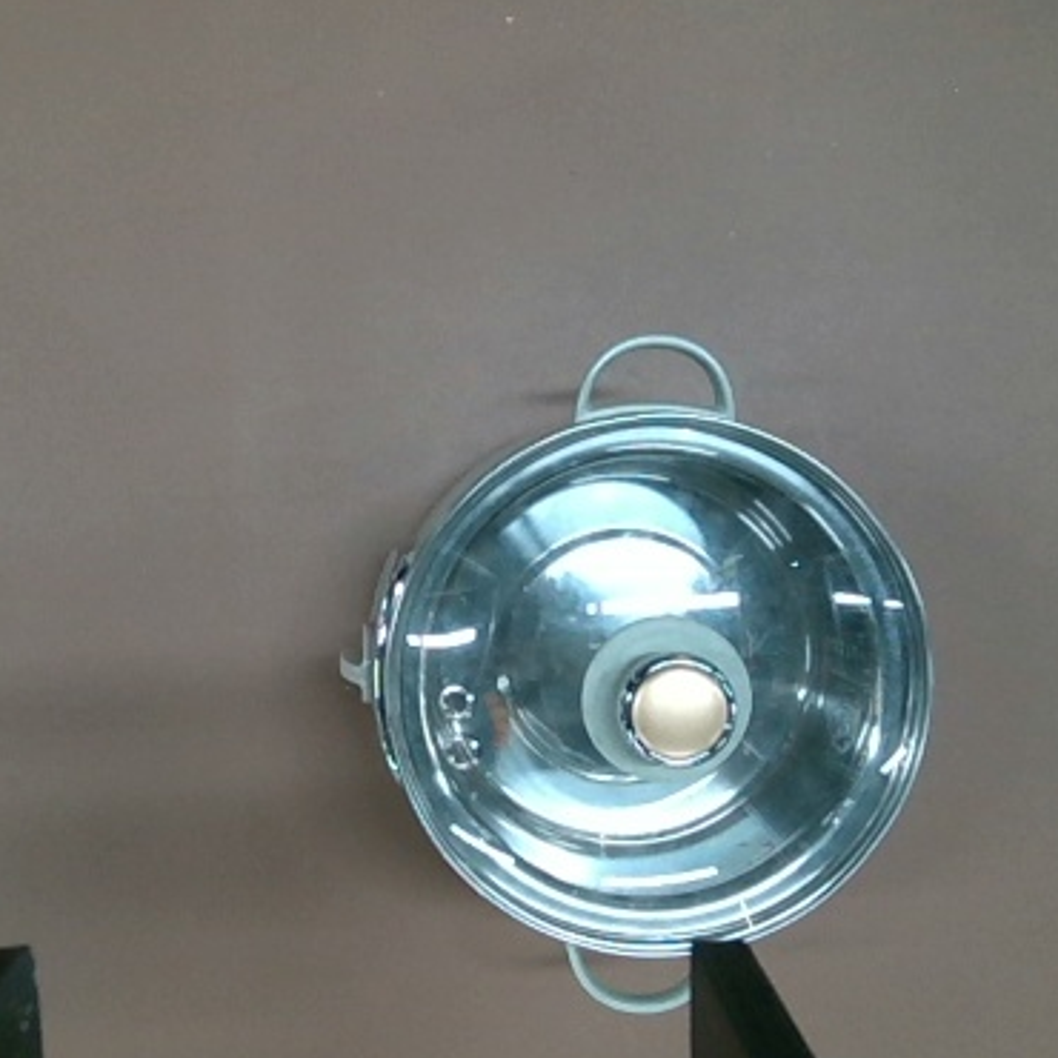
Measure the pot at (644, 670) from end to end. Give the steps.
Real span ≈ 24.3 cm
Edge pixels: (460, 486), (849, 874)
Span in the image = √((849 − 460)² + (874 − 486)²) = 549 px
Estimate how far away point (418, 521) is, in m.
0.614
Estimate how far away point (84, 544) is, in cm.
61.7
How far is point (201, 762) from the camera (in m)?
0.623
